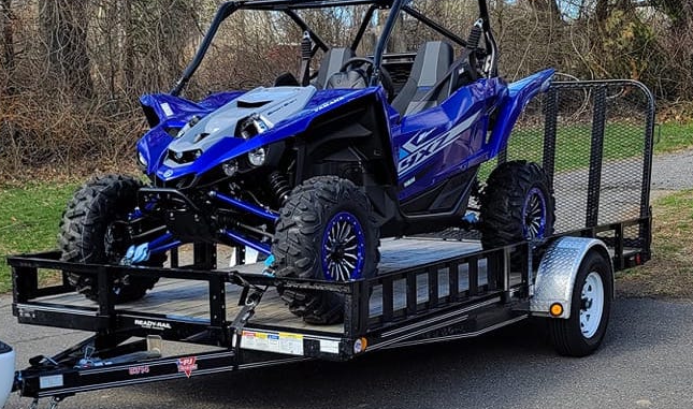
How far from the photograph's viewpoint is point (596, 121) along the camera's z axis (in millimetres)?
8320

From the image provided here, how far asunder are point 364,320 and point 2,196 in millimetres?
11276

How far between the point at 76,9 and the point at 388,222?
12.9 meters

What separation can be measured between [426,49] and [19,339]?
3684 mm

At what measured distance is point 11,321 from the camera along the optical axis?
847 centimetres

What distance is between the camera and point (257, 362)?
5294 millimetres

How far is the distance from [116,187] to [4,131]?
11612mm

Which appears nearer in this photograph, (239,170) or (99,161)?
(239,170)

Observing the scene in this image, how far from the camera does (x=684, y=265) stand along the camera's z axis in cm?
1002

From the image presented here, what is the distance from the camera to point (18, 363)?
7.05 metres

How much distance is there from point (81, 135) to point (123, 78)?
1.45m

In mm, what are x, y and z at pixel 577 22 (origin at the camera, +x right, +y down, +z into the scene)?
(4855, -3837, 22125)

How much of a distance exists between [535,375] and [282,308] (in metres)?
1.78

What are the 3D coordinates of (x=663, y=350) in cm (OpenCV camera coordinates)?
(220, 101, 727)

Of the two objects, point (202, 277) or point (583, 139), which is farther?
point (583, 139)

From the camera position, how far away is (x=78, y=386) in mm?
4687

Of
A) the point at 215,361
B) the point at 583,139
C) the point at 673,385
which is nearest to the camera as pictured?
the point at 215,361

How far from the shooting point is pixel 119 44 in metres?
18.4

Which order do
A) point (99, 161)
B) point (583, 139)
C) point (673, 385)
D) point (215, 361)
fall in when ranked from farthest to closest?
point (99, 161)
point (583, 139)
point (673, 385)
point (215, 361)

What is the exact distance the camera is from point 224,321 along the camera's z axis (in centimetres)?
543

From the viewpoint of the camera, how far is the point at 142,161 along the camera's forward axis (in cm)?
643

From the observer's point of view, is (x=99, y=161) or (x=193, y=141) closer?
(x=193, y=141)

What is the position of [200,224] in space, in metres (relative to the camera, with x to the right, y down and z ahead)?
(-0.81, 0.11, 5.84)
